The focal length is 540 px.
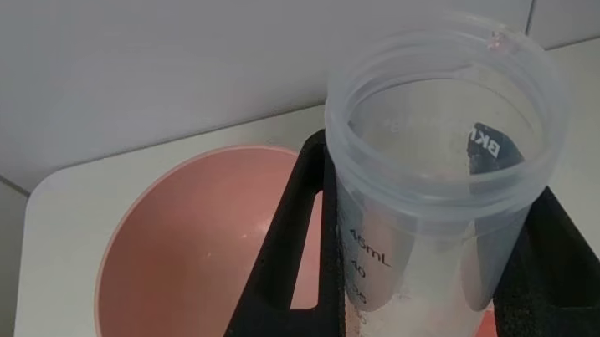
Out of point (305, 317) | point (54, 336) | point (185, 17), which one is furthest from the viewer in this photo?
point (54, 336)

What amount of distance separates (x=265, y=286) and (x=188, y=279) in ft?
0.889

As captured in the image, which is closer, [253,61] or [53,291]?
[253,61]

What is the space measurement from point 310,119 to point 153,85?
0.114 metres

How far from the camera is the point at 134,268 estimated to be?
31.6 cm

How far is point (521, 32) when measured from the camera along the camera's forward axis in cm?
36.7

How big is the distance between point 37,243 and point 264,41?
231 millimetres

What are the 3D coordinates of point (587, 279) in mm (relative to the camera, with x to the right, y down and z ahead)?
(44, 17, 78)

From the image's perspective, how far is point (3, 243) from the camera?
1.766 feet

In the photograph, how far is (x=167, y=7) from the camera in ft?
0.997

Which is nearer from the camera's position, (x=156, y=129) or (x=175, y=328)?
(x=175, y=328)

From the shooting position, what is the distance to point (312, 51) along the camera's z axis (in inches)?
14.00

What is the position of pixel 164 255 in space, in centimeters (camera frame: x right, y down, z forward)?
(-7.9, 5.1, 33.3)

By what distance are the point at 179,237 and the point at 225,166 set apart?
5.3 cm

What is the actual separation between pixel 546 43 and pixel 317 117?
18.1cm

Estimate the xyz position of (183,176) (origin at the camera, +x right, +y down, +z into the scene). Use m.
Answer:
(-0.065, 0.004, 0.321)

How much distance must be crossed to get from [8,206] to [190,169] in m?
0.232

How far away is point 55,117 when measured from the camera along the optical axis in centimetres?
37.5

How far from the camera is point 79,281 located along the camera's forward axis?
1.321ft

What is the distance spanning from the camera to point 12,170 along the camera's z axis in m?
0.423

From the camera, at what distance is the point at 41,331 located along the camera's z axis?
1.293 ft

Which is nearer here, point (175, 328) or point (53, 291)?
point (175, 328)

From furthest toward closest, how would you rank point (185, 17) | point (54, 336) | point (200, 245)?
point (54, 336)
point (200, 245)
point (185, 17)
